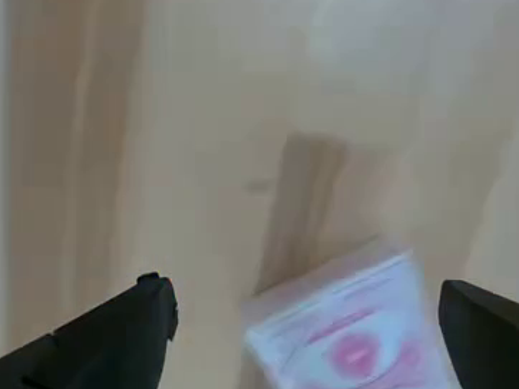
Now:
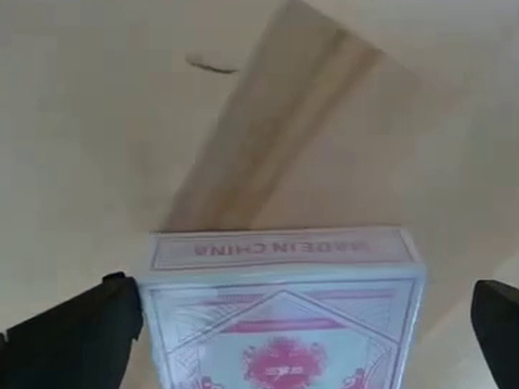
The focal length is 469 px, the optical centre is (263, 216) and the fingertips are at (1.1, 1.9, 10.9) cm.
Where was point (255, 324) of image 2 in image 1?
[322, 331]
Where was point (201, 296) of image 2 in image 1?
[285, 324]
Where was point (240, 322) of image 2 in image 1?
[313, 333]
